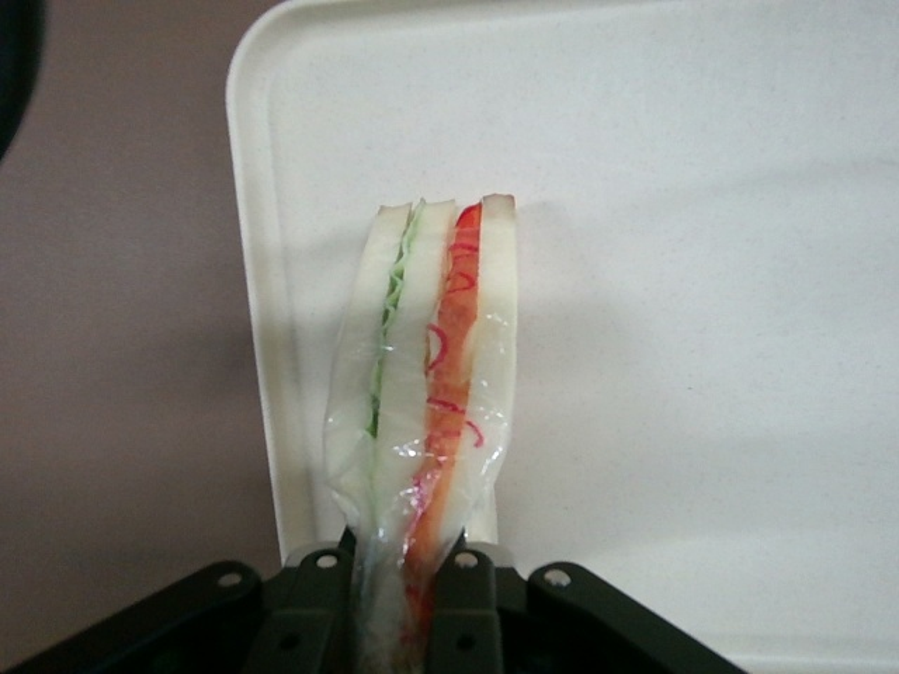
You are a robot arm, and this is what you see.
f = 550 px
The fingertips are 5.7 cm off the work surface.
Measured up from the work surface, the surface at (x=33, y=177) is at 0.0 cm.
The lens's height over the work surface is 20.6 cm.
